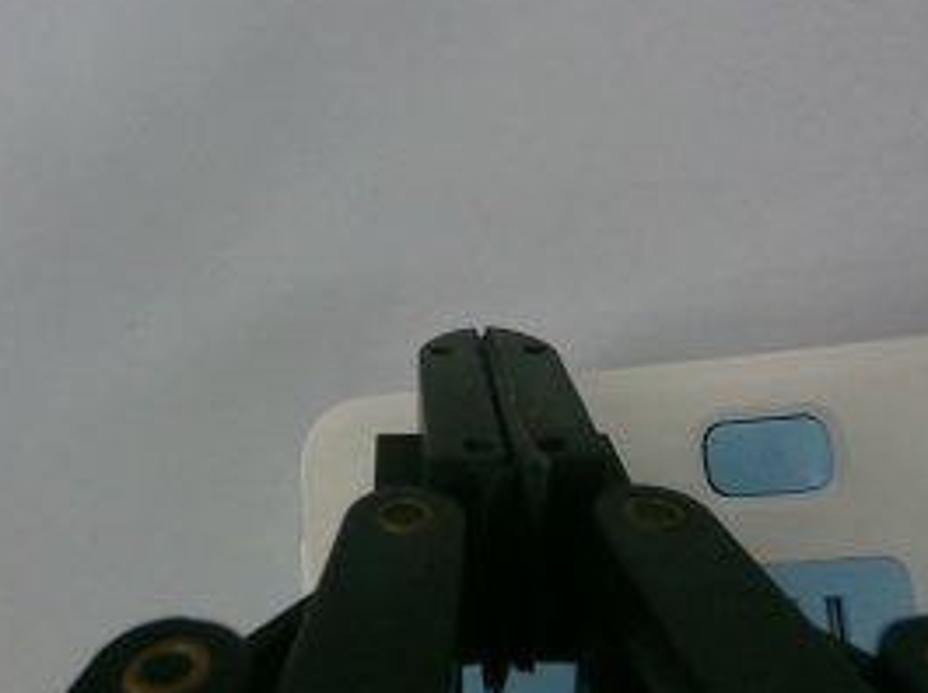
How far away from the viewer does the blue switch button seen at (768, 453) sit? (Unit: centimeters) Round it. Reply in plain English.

The camera is separated from the blue switch button seen at (768, 453) by 12 cm.

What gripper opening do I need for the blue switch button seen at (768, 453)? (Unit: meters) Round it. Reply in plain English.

The blue switch button seen at (768, 453) has a width of 0.01 m.

